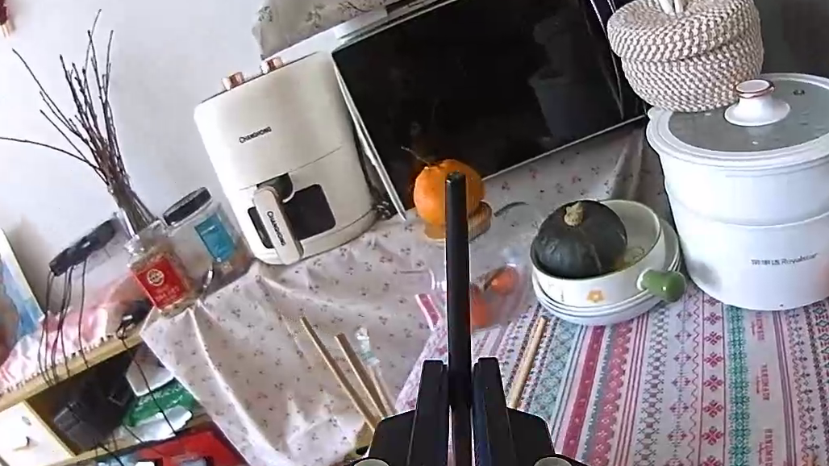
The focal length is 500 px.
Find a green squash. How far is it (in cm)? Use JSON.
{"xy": [578, 242], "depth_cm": 49.6}
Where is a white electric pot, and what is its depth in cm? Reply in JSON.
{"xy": [757, 172], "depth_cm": 34.1}
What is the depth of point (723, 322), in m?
0.45
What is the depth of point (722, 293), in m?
0.45
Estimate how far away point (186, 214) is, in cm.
72.2
